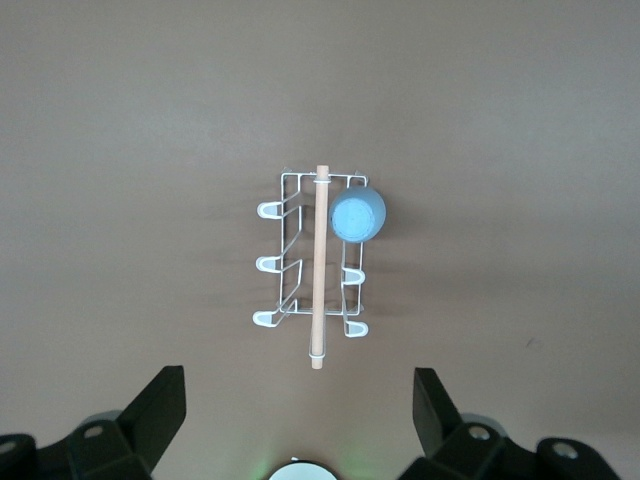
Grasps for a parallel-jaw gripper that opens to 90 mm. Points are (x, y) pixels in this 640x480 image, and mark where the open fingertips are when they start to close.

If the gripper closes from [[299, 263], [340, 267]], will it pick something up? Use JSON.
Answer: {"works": true}

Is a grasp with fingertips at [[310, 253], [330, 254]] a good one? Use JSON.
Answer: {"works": true}

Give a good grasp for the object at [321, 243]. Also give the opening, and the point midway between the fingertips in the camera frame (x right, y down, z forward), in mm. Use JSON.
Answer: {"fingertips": [[307, 265], [333, 266]], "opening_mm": 32, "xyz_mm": [-4, 27, 491]}

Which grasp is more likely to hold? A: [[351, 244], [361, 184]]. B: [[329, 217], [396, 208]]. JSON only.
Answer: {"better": "A", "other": "blocked"}

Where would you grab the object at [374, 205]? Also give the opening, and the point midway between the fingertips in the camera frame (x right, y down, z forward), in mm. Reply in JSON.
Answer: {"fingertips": [[342, 246], [370, 183]], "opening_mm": 87, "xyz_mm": [42, -36, 489]}

